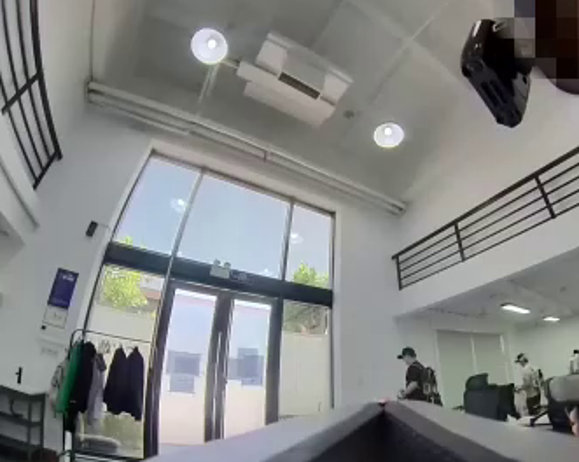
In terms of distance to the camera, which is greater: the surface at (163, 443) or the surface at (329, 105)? I think the surface at (329, 105).
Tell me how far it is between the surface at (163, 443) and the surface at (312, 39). Close to 5.53 m.
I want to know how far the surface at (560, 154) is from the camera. Depth: 2.15 m.
